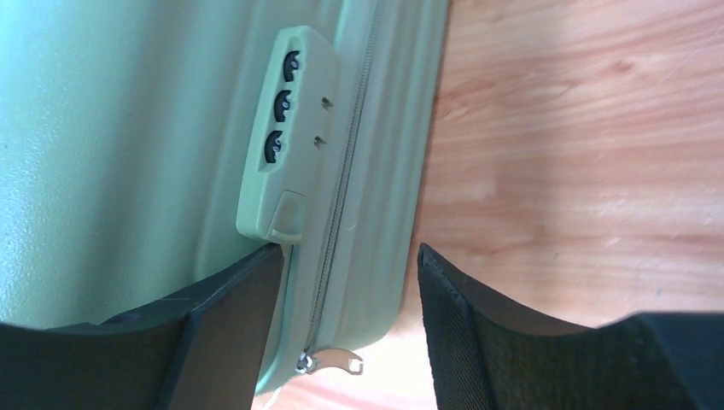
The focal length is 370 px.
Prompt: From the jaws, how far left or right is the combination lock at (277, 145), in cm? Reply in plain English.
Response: My estimate is 2.6 centimeters to the left.

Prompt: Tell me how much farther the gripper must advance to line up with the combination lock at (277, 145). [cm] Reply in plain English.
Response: 2.7 centimeters in the pointing direction.

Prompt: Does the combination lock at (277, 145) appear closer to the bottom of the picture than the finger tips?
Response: No.

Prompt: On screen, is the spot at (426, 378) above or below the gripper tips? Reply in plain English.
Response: The spot at (426, 378) appears below the gripper tips in the photo.

